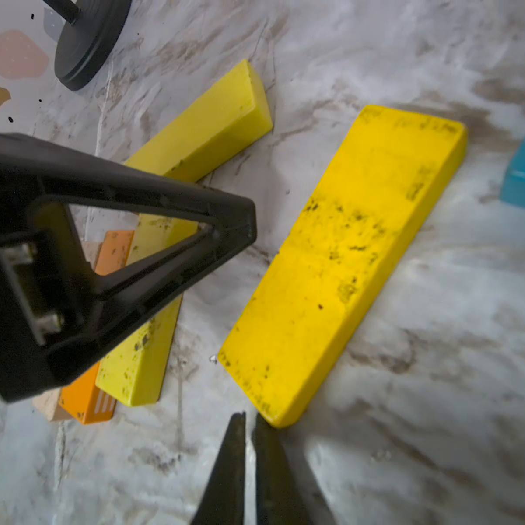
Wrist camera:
Would you say the yellow block seen at x=399, y=157 is less than 0.046 m from the gripper's fingertips?
No.
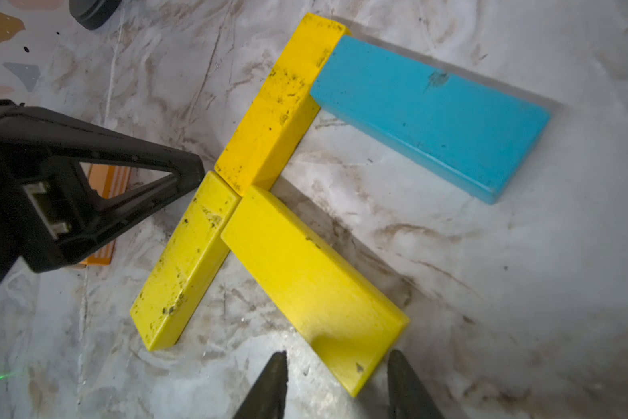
Would you say the blue block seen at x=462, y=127 is less than 0.055 m from the gripper's fingertips?
No.
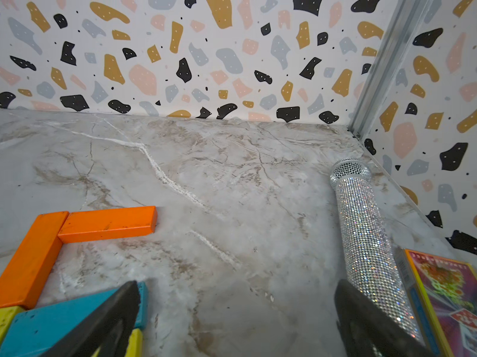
Would you say the blue block seen at x=40, y=326 is less than 0.4 m from the gripper's fingertips?
Yes.
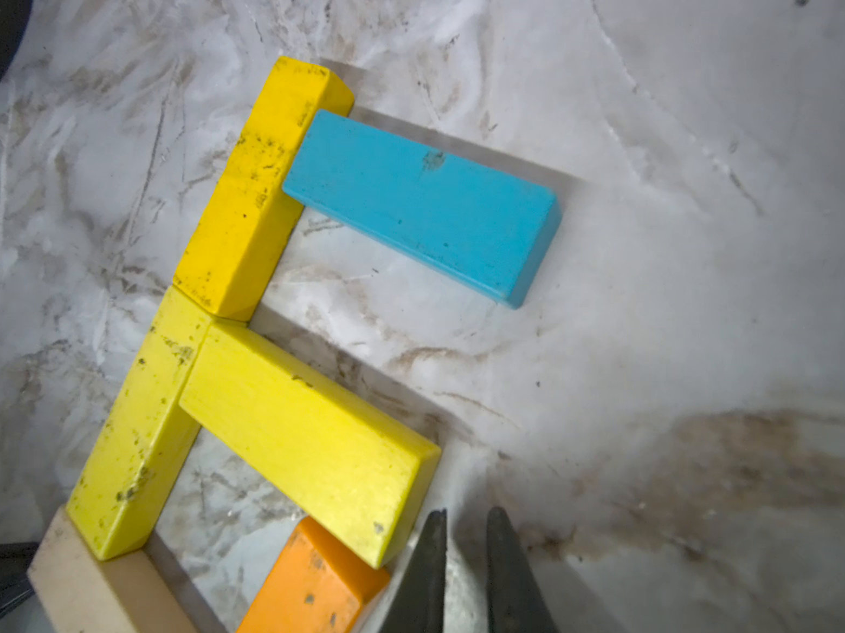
Would you say the blue block seen at x=459, y=215 is less than 0.19 m from the gripper's fingertips?
Yes.
